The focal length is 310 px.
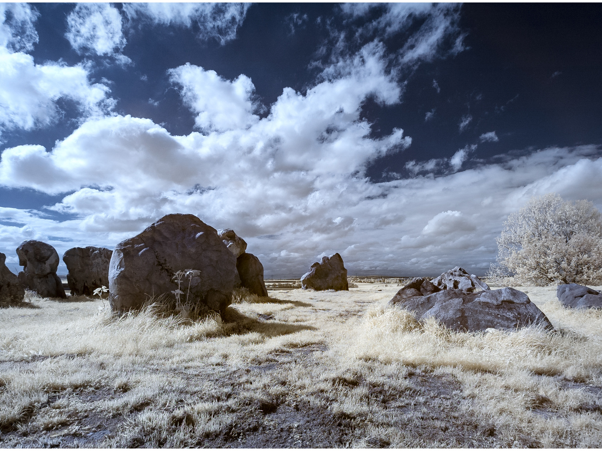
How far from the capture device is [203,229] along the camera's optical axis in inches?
339

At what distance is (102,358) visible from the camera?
4.61m

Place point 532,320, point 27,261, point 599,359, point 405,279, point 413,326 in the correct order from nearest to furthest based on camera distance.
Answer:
point 599,359 → point 532,320 → point 413,326 → point 27,261 → point 405,279

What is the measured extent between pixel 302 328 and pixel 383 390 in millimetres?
4155

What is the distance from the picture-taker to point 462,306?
224 inches

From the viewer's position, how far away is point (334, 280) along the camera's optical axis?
24033 millimetres

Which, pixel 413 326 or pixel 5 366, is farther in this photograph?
pixel 413 326

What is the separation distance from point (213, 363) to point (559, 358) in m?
4.82

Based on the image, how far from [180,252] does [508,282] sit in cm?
1653

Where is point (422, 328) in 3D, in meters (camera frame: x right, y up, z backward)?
(2.44, -2.06, -6.03)

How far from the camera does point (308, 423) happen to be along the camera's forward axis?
2.69 metres

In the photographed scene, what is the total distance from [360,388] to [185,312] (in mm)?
4978

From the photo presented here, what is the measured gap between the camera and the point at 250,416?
281cm

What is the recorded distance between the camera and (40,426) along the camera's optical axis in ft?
8.79

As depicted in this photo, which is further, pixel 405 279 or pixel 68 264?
pixel 405 279

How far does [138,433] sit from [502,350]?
4687 millimetres

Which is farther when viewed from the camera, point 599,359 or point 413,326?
point 413,326

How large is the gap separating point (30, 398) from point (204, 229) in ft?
18.7

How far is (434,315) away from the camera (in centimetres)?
597

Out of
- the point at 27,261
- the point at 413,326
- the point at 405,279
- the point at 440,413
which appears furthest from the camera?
the point at 405,279

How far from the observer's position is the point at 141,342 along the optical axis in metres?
5.40

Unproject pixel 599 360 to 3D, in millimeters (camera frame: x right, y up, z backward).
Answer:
(3903, -1764, -3841)

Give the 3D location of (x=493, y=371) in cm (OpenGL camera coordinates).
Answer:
(254, -193, -394)
